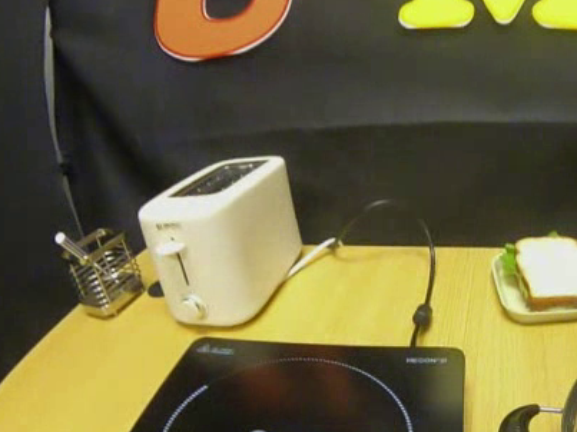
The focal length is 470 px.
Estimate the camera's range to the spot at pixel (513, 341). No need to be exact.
~0.38 metres
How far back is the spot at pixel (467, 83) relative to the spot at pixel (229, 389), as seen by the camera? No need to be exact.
~0.24 metres
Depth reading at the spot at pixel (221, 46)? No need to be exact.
~0.70 metres
